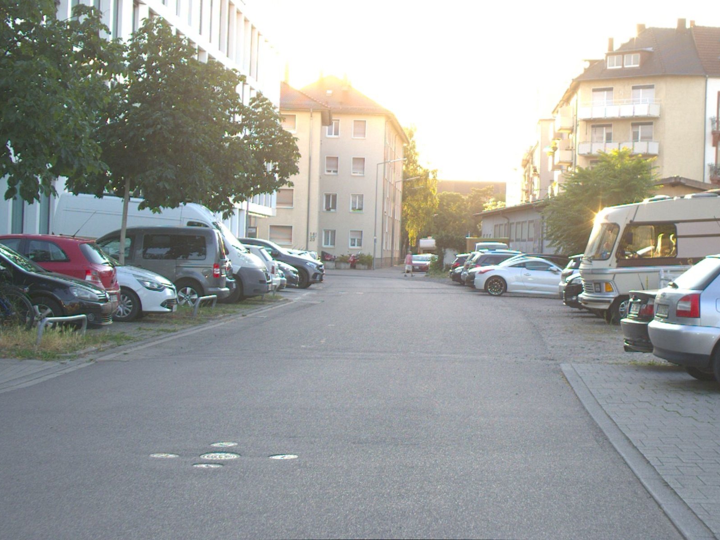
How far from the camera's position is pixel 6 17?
69.2 feet

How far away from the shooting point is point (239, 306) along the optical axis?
34.0 metres

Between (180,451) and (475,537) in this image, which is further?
(180,451)

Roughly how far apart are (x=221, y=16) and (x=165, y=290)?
44544mm

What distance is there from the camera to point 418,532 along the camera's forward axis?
8115mm

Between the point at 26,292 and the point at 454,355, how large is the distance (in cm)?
600

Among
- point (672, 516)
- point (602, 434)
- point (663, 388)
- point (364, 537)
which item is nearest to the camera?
point (364, 537)

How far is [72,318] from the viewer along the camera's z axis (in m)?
20.4

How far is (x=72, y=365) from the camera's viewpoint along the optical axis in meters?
18.4

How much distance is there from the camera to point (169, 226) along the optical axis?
1312 inches

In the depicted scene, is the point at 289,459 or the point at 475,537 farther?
the point at 289,459

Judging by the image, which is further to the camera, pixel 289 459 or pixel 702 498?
pixel 289 459

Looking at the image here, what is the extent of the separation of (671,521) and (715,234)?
23.2 meters

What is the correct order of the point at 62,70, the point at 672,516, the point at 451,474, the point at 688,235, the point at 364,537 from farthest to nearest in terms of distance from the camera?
the point at 688,235 > the point at 62,70 > the point at 451,474 > the point at 672,516 > the point at 364,537

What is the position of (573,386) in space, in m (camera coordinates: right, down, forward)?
(2.21, 1.21, 16.00)

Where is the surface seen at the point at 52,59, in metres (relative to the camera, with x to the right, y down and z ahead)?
(-3.90, -2.66, 19.62)

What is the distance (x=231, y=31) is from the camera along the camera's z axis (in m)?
73.7

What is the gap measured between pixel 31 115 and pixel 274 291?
21.1 metres

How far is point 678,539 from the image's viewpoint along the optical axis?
26.2 feet

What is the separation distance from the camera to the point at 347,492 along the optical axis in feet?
30.6

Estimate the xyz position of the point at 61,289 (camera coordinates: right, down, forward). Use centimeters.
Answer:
(-438, 28, 2274)

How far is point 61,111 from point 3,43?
5.08ft

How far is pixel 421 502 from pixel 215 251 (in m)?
24.5
